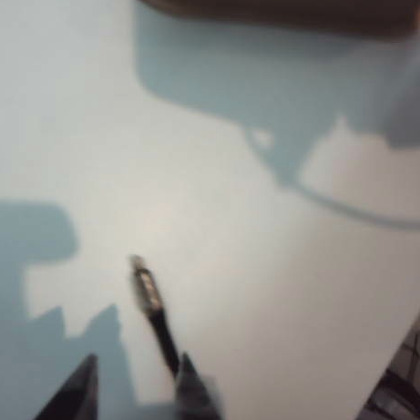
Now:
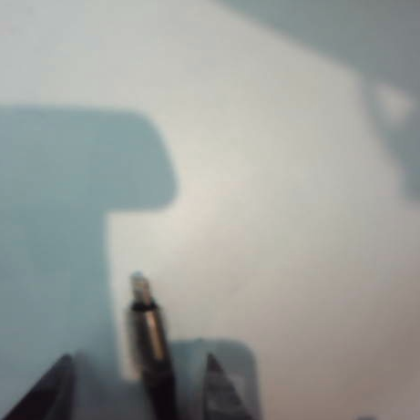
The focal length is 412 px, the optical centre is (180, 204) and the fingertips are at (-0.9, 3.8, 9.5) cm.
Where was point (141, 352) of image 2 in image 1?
[142, 297]
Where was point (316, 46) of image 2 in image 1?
[213, 111]
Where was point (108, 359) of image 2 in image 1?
[124, 307]
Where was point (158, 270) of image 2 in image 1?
[143, 251]
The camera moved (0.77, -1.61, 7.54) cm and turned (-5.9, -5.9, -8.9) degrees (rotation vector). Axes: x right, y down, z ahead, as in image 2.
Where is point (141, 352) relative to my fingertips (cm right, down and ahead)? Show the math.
Same point in image 1: (142, 297)
Lens distortion: small
Without the rotation = (142, 297) rotated by (5.9, 5.9, 8.9) degrees = (174, 249)
Shift in y = 249 − 352 = -103 px
Pixels from centre = 249 − 204 = 45 px
Depth = (focal length × move down − pixels from centre × move ahead) ÷ shift = (412 × (-1.61) − 45 × 7.54) ÷ (-103) = (-663.32 − 339.3) ÷ (-103) = -1002.62 ÷ (-103) = 9.7 cm
Right of the camera = (x − centre x) × depth ÷ focal length = (141 − 180) × 9.7 ÷ 412 = -0.9 cm
Down from the camera = (y − centre y) × depth ÷ focal length = (352 − 204) × 9.7 ÷ 412 = 3.5 cm
From the fingertips = (right, down, depth) − fingertips = (-0.9, 3.5, 9.7) − (-0.9, 3.8, 9.5) = (0.0, -0.3, 0.2) cm
Would closing now pinch that exact spot? yes
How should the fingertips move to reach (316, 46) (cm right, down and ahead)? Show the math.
Same point in image 1: (213, 111)
Lens distortion: small
Without the rotation = (213, 111) rotated by (5.9, 5.9, 8.9) degrees = (276, 73)
Shift in x = 276 − 316 = -40 px
Pixels from centre = 276 − 180 = 96 px
Depth = (focal length × move right − pixels from centre × move ahead) ÷ shift = (412 × 0.77 − 96 × 7.54) ÷ (-40) = (317.24 − 723.84) ÷ (-40) = -406.6 ÷ (-40) = 10.2 cm
Right of the camera = (x − centre x) × depth ÷ focal length = (316 − 180) × 10.2 ÷ 412 = 3.4 cm
Down from the camera = (y − centre y) × depth ÷ focal length = (46 − 204) × 10.2 ÷ 412 = -3.9 cm
From the fingertips = (right, down, depth) − fingertips = (3.4, -3.9, 10.2) − (-0.9, 3.8, 9.5) = (4.3, -7.7, 0.7) cm
Would closing now pinch that exact spot? no
